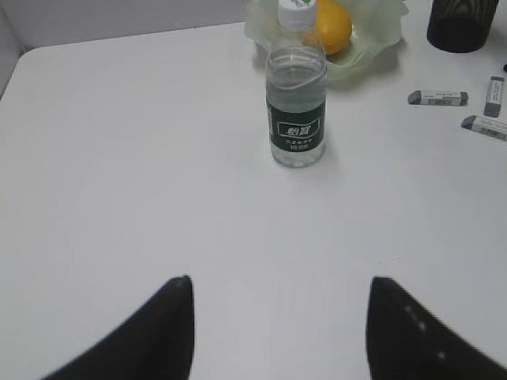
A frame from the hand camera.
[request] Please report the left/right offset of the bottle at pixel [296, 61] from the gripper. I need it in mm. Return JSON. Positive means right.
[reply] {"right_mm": 20}
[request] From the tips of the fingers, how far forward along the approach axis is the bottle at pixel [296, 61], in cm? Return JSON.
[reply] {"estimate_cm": 31.3}
